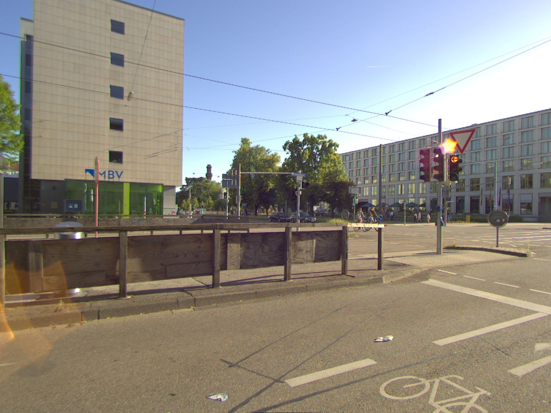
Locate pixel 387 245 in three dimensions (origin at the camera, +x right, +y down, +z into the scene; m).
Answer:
(4.62, 1.55, 13.85)

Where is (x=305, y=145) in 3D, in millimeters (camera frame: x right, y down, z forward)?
(5892, -11360, 65239)

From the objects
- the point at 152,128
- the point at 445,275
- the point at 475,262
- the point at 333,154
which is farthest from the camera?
the point at 333,154

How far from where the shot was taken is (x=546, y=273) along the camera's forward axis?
26.5 feet

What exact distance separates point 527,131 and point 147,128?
78.5 m

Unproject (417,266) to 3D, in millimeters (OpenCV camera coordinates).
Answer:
(3612, 1457, 8500)

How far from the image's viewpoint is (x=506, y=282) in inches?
275

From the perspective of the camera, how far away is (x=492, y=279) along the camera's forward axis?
23.6 feet

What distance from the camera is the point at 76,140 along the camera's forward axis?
3463 centimetres

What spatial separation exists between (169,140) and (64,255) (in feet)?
119

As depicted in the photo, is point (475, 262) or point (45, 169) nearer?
point (475, 262)

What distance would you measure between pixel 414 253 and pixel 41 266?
9675 millimetres

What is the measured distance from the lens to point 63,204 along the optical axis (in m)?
30.0

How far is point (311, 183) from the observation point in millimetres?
62955

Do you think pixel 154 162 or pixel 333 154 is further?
pixel 333 154

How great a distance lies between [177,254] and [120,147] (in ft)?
115

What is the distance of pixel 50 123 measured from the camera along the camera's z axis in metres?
33.6

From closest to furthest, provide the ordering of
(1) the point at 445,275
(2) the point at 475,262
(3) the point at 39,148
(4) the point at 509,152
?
1. (1) the point at 445,275
2. (2) the point at 475,262
3. (3) the point at 39,148
4. (4) the point at 509,152

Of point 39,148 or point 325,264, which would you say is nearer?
point 325,264

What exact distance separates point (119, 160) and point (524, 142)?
81220 millimetres

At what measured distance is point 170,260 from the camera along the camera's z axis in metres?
5.44

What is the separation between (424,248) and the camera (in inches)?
483

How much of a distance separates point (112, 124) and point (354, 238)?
116ft
